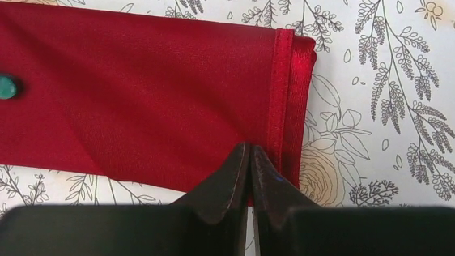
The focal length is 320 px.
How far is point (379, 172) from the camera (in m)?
0.154
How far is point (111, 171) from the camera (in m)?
0.161
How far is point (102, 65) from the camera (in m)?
0.154
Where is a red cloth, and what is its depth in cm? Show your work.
Location: (132, 97)
Edges: (142, 181), (159, 18)
Apparent size = √((159 - 142)² + (181 - 18)²) = 164 px
Actual size ≈ 8.1 cm
Depth = focal length · actual size / apparent size = 320 · 8.1 / 164 = 15.8 cm
